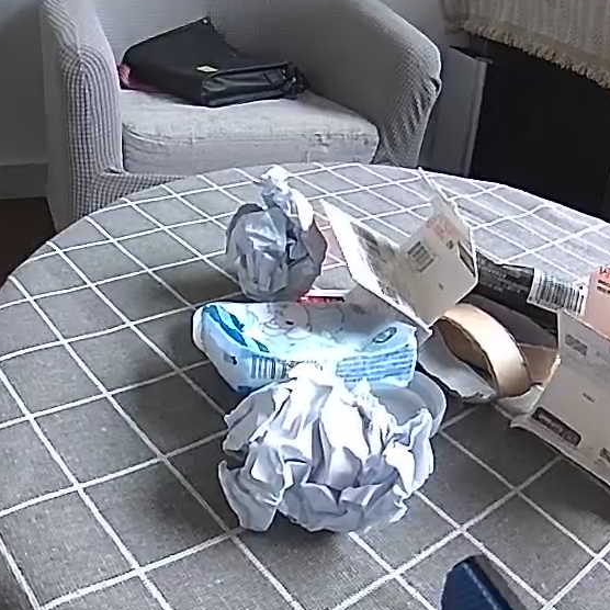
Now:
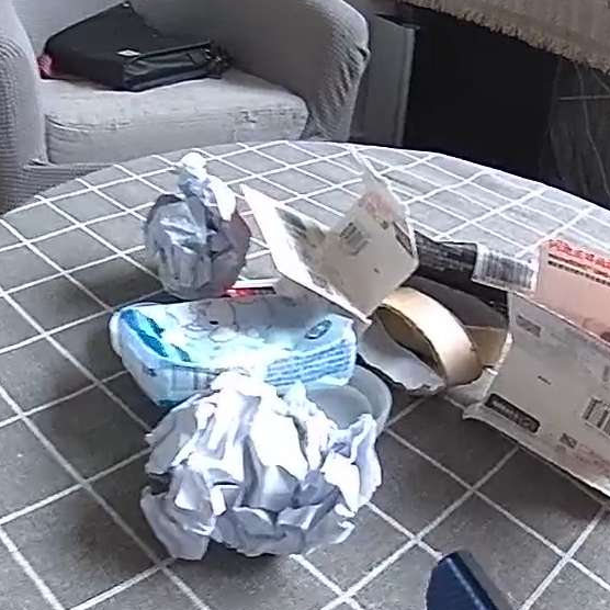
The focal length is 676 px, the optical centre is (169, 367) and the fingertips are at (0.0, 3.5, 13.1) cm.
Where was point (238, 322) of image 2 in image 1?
[311, 324]
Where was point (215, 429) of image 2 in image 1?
[289, 412]
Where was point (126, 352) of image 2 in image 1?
[209, 342]
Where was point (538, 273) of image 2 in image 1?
[587, 298]
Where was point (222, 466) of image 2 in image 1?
[294, 445]
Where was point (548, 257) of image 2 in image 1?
[597, 283]
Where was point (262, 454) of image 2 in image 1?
[331, 436]
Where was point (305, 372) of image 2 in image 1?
[371, 371]
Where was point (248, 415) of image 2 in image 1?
[319, 402]
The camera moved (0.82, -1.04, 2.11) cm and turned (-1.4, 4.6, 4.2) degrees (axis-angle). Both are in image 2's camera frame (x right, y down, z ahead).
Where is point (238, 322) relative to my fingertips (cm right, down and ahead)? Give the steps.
Match in image 1: (311, 324)
Lens distortion: small
With the camera's turn undone = (311, 324) rotated by (1.4, -4.6, -4.2) degrees = (251, 300)
Shift in y = 300 - 322 = -22 px
Pixels from centre = 300 - 367 = -67 px
Depth = (focal length * move down - pixels from centre * move ahead) / shift = (676 * (-1.04) - (-67) * 2.11) / (-22) = (-703.04 - (-141.37)) / (-22) = -561.67 / (-22) = 25.5 cm
Right of the camera = (x - centre x) * depth / focal length = (238 - 169) * 25.5 / 676 = 2.6 cm
Down from the camera = (y - centre y) * depth / focal length = (322 - 367) * 25.5 / 676 = -1.7 cm
From the fingertips = (right, down, depth) - fingertips = (2.6, -1.7, 25.5) - (0.0, 3.5, 13.1) = (2.6, -5.2, 12.4) cm
Between the fingers? no
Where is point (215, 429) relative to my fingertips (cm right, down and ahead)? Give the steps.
Match in image 1: (289, 412)
Lens distortion: small
With the camera's turn undone = (289, 412) rotated by (1.4, -4.6, -4.2) degrees = (236, 388)
Shift in y = 388 - 429 = -41 px
Pixels from centre = 388 - 367 = 21 px
Depth = (focal length * move down - pixels from centre * move ahead) / shift = (676 * (-1.04) - 21 * 2.11) / (-41) = (-703.04 - 44.31) / (-41) = -747.35 / (-41) = 18.2 cm
Right of the camera = (x - centre x) * depth / focal length = (215 - 169) * 18.2 / 676 = 1.2 cm
Down from the camera = (y - centre y) * depth / focal length = (429 - 367) * 18.2 / 676 = 1.7 cm
From the fingertips = (right, down, depth) - fingertips = (1.2, 1.7, 18.2) - (0.0, 3.5, 13.1) = (1.2, -1.8, 5.1) cm
Between the fingers? no
